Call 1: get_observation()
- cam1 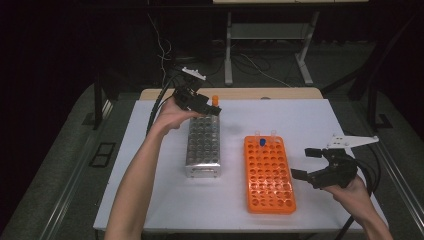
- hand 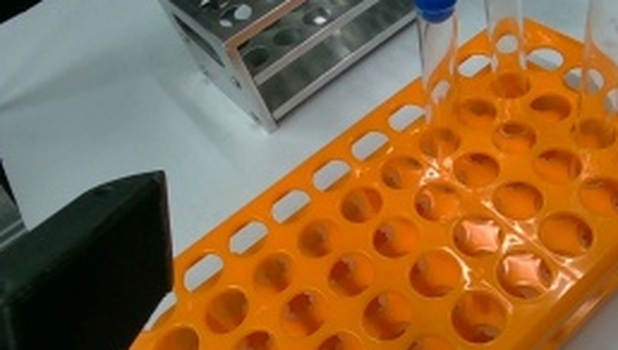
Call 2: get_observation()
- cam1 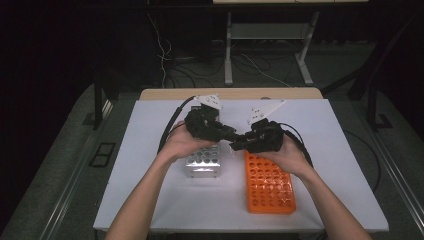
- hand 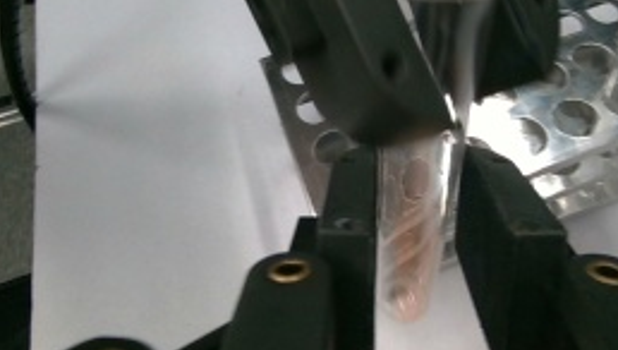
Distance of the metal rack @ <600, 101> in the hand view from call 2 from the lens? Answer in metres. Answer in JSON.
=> {"estimate_m": 0.197}
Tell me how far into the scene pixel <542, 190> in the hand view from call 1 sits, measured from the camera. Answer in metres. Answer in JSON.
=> {"estimate_m": 0.193}
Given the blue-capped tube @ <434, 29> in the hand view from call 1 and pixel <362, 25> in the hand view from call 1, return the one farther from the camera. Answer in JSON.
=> {"estimate": "pixel <362, 25> in the hand view from call 1"}
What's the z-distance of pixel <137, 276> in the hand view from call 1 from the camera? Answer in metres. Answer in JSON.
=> {"estimate_m": 0.086}
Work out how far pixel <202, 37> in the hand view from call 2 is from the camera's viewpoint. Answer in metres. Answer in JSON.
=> {"estimate_m": 0.366}
